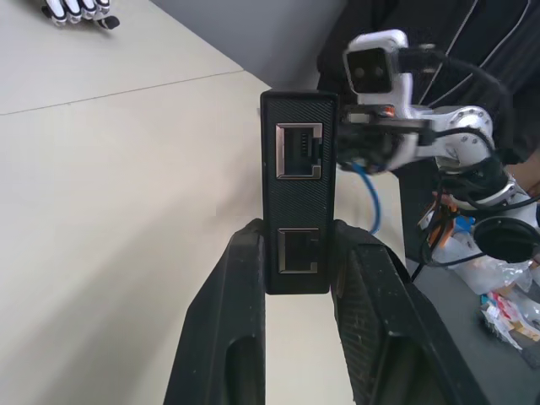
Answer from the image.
### Tell me if the spot at pixel 232,73 is beyond 28 cm from the camera.
a) No
b) Yes
b

### Depth reading at the box at 299,169?
a) 9.0 cm
b) 4.7 cm
a

### Compute the depth difference, the spot at pixel 475,238 minus the spot at pixel 354,263.
a) 17.5 cm
b) 32.9 cm
c) 9.3 cm
d) 61.7 cm
b

### Which has the larger depth value, the spot at pixel 218,74 or the spot at pixel 332,197?
a) the spot at pixel 332,197
b) the spot at pixel 218,74
b

### how far is the box at 299,169 from the spot at pixel 218,74 in real life
a) 222.9 cm
b) 112.4 cm
c) 441.9 cm
d) 56.7 cm
d

